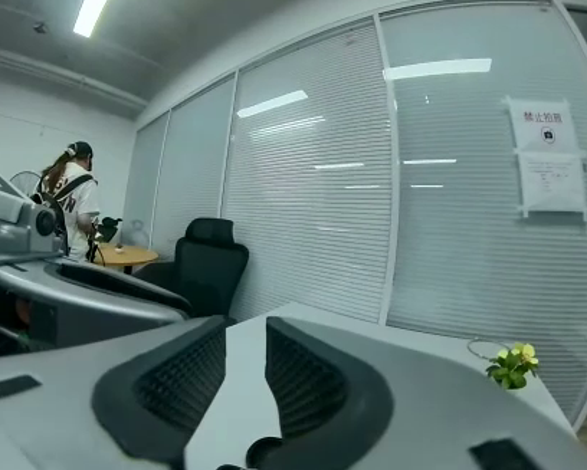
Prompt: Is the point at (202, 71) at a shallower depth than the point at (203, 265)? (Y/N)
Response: N

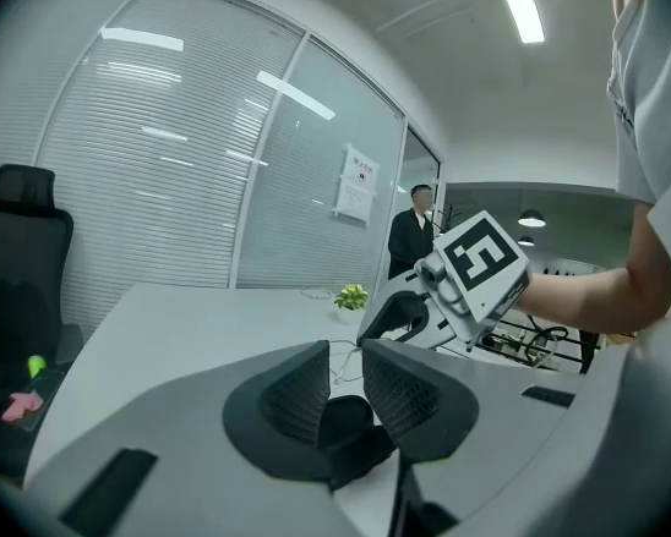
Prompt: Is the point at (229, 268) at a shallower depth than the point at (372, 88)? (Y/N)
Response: Y

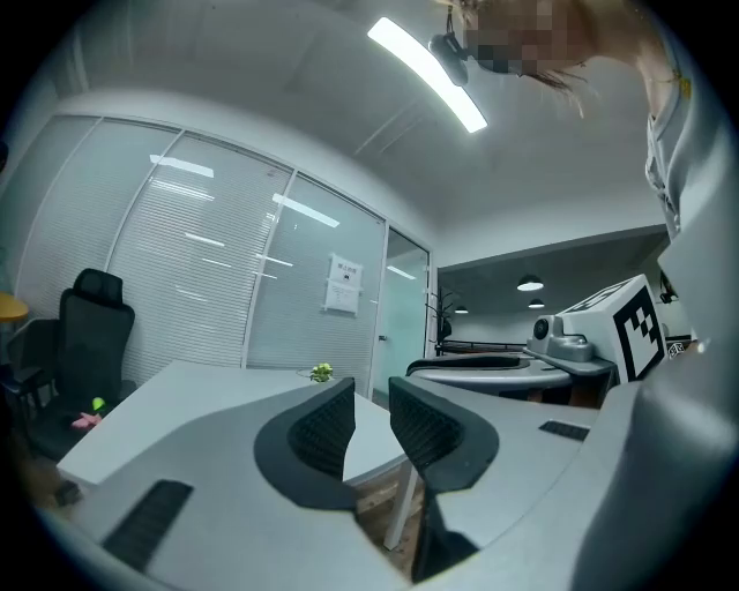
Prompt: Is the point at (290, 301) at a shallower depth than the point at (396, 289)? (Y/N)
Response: Y

